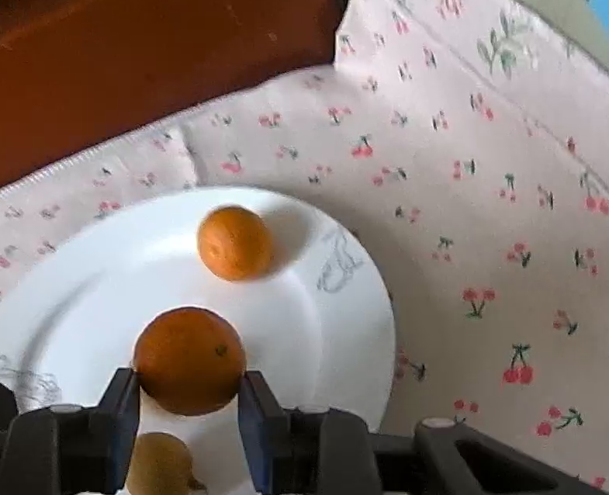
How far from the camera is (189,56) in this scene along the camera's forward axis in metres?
0.360

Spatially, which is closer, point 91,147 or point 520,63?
point 520,63

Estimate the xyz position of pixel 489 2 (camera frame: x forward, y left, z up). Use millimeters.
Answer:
(227, -84, 104)

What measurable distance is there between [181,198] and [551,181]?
18.8cm

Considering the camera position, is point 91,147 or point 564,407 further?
point 91,147

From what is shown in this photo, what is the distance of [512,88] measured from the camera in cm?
23.8

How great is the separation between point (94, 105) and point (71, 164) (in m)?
0.045

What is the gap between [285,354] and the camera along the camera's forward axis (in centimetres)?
23.9

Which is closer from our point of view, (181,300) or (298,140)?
(181,300)

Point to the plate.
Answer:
[69, 315]

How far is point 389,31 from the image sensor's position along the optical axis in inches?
12.85

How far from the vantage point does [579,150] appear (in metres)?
0.211

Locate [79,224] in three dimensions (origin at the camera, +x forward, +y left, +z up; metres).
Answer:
(0.333, 0.136, 0.014)

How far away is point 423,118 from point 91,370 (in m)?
0.222

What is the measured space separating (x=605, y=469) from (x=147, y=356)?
0.162 metres

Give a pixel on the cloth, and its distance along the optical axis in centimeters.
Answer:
[541, 269], 24.2 centimeters

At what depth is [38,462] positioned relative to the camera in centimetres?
7.1

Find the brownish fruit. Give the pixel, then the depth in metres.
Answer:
(159, 471), 0.191 metres

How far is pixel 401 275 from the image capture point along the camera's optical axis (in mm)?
260

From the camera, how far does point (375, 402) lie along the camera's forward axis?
203 mm
